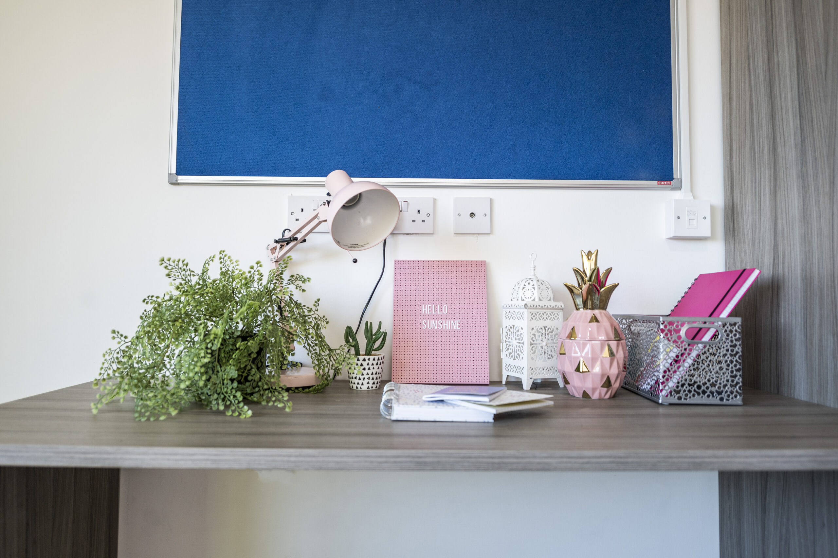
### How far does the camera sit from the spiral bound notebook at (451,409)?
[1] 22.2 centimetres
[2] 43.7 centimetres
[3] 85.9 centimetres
3

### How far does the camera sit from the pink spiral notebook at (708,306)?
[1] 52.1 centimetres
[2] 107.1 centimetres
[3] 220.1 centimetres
2

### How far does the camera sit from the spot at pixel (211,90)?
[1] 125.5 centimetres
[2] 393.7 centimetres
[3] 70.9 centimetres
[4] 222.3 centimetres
1

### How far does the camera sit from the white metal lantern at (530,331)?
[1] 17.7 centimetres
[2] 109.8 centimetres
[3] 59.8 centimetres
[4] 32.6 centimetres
2

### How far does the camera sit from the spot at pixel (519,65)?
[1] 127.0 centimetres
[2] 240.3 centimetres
1

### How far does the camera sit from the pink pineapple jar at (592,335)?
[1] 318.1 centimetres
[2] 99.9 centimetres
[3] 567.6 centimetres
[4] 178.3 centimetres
2

